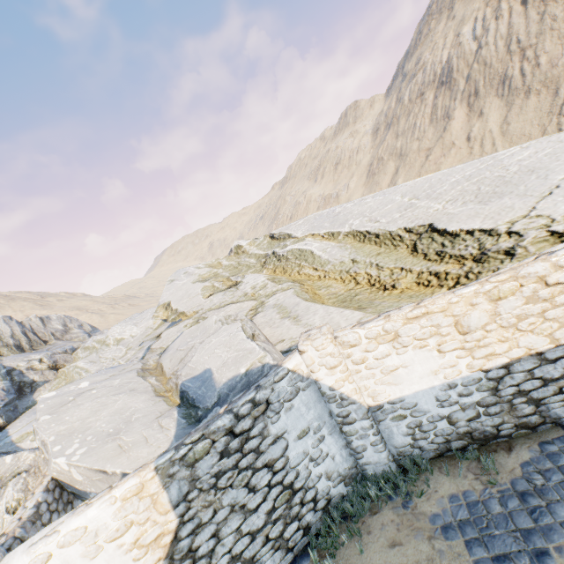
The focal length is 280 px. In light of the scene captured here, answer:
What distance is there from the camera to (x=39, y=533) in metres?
3.99

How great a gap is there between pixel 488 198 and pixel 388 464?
7600mm

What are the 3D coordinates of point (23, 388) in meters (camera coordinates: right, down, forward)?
(-14.82, 6.08, 16.16)

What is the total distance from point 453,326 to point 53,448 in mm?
8497

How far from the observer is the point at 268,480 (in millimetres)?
5031

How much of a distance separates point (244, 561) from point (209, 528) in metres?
0.91

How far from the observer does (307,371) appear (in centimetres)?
548

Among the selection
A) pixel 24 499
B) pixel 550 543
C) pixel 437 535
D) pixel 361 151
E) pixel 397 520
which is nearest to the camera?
pixel 550 543

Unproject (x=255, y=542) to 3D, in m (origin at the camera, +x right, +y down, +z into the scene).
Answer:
(-0.46, 4.47, 4.84)

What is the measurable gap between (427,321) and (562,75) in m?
39.8

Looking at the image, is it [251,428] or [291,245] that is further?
[291,245]

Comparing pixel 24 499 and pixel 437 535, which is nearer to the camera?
pixel 437 535

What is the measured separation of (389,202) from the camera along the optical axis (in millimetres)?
10648

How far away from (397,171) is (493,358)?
161 ft

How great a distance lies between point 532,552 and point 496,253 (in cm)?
568

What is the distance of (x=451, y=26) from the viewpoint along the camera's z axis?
165ft

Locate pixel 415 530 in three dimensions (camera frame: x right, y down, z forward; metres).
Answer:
(2.17, 4.03, 4.58)

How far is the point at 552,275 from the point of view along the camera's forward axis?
4523 mm

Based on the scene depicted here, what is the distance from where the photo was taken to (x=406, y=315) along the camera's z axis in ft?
16.6

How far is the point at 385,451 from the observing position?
5.56 metres

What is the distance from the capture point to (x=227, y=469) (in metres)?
4.78

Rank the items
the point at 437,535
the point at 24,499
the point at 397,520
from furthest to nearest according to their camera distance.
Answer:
the point at 24,499, the point at 397,520, the point at 437,535

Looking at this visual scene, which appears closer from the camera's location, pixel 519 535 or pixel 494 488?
pixel 519 535
